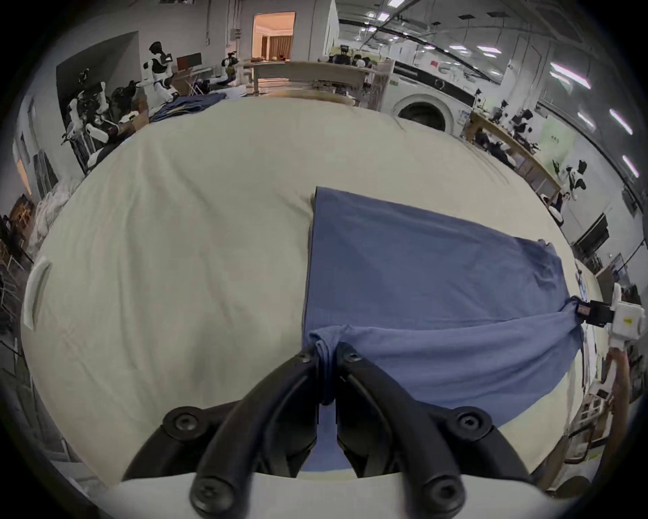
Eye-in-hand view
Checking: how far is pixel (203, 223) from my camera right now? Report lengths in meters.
Depth: 0.188 meters.

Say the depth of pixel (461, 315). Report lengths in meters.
Maybe 0.167 meters.

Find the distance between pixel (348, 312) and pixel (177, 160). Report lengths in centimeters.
They're about 38.1 centimeters apart.

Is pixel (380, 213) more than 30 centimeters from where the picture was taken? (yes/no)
No

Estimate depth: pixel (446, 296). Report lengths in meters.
Looks like 0.178 meters.

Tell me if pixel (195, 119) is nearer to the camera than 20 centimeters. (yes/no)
No

